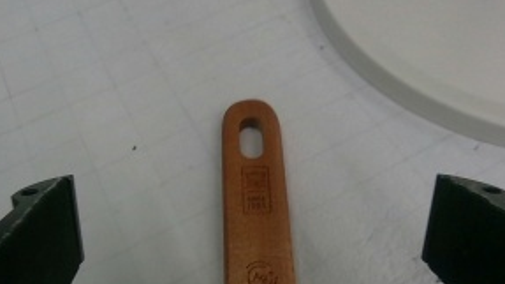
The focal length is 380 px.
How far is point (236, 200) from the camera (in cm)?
14.6
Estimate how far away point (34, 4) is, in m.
0.212
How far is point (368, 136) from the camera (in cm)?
16.2
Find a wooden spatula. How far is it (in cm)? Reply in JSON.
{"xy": [259, 263], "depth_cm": 13.4}
